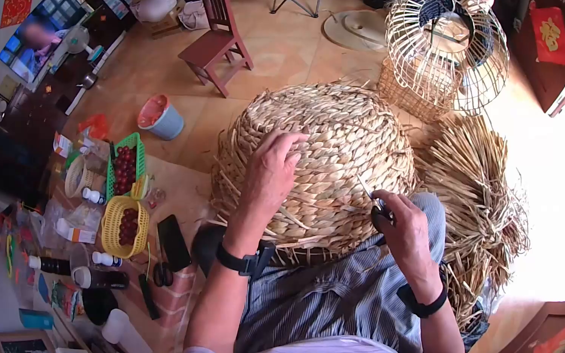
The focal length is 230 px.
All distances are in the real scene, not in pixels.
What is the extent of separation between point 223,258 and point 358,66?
1218mm

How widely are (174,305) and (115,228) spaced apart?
338 mm

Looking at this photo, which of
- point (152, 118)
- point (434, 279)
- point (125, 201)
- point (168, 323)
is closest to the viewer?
point (434, 279)

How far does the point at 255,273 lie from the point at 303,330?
5.77 inches

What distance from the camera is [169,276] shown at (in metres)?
0.567

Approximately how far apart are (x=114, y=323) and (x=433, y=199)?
0.962 metres

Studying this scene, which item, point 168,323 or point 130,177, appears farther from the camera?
point 130,177

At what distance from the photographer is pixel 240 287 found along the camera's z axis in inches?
13.06

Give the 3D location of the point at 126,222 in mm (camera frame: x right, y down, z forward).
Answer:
(-525, 166, 645)

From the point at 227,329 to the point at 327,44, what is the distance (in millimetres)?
1508

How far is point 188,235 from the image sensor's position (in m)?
0.599

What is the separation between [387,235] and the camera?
354mm

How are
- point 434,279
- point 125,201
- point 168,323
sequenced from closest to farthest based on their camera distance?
point 434,279, point 168,323, point 125,201

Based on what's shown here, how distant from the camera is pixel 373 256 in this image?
45.1 cm

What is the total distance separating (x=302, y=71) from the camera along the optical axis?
1274 mm

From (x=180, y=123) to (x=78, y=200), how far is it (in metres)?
0.738

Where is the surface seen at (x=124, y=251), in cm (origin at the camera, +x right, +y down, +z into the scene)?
(-51.2, 25.8, 60.7)

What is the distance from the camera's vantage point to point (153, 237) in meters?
0.617

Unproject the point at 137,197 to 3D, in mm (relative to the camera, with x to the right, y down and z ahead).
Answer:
(-406, 64, 558)

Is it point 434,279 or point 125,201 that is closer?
point 434,279

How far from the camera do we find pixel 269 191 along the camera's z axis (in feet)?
1.109

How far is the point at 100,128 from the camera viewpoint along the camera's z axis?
1.525m

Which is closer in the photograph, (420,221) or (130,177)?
(420,221)
